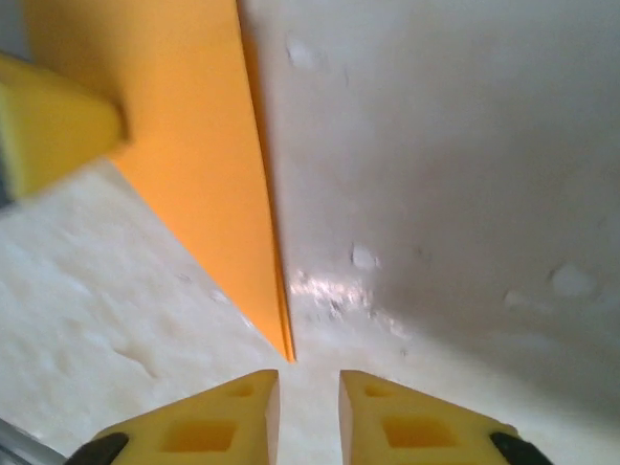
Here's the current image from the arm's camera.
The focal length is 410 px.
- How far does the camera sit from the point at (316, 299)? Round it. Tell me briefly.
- About 12 cm from the camera.
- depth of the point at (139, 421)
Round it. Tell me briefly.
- Maybe 7 cm.
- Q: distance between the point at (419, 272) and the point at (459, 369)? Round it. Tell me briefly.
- Roughly 3 cm in a straight line.
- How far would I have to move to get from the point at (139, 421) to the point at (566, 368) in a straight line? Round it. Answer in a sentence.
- That's roughly 9 cm.
